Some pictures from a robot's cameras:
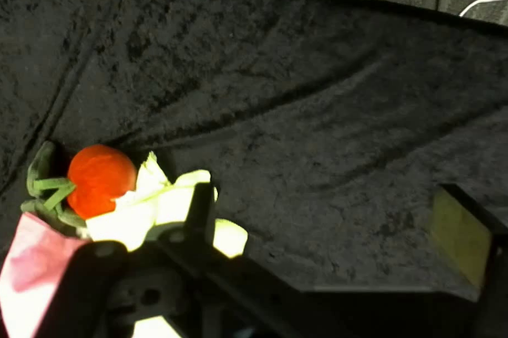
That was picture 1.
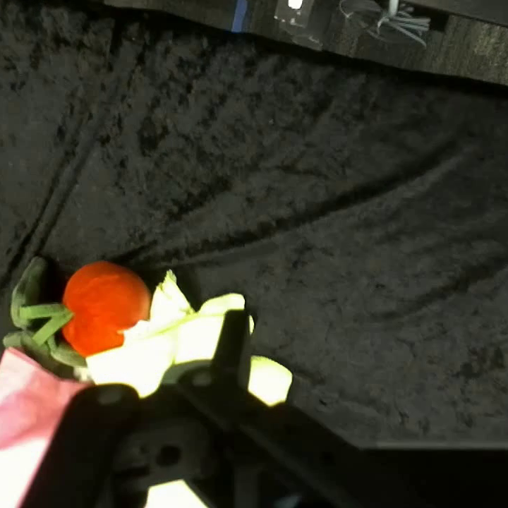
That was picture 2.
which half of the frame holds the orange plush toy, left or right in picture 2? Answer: left
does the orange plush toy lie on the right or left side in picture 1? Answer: left
